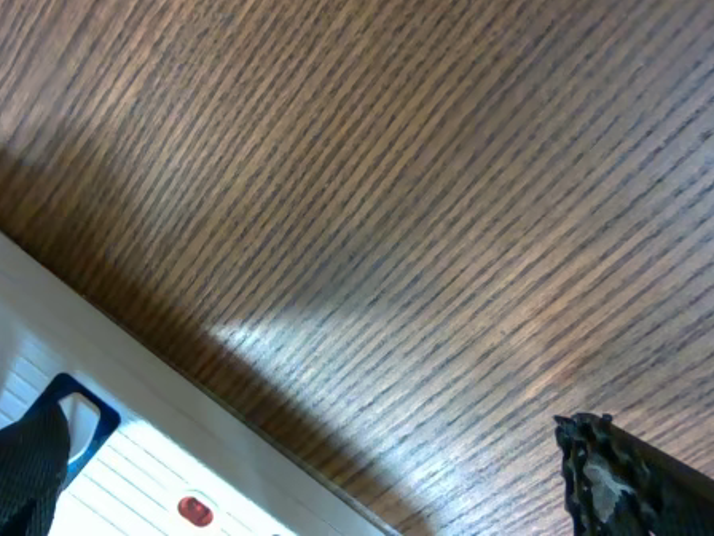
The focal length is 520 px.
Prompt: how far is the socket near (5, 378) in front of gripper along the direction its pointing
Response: 0.8 centimeters

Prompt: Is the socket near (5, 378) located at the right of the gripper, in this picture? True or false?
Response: false

